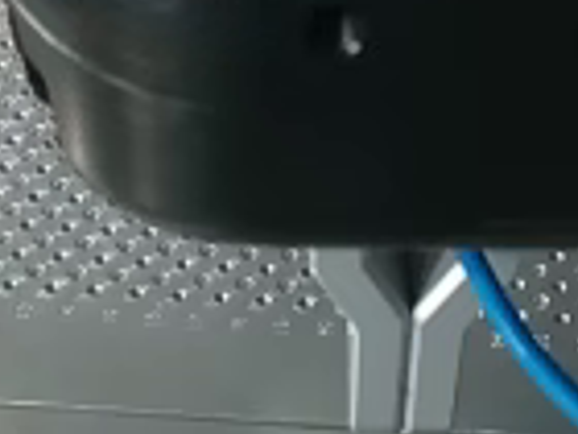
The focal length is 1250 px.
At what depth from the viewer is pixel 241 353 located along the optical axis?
563mm

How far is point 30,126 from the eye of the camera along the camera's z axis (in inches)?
26.49

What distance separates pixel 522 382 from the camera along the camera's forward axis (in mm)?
552

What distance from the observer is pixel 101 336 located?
22.40 inches

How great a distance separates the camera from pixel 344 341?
0.567 meters

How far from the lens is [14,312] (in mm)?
580

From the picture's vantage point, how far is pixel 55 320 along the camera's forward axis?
0.576m

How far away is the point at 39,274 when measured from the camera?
596 millimetres
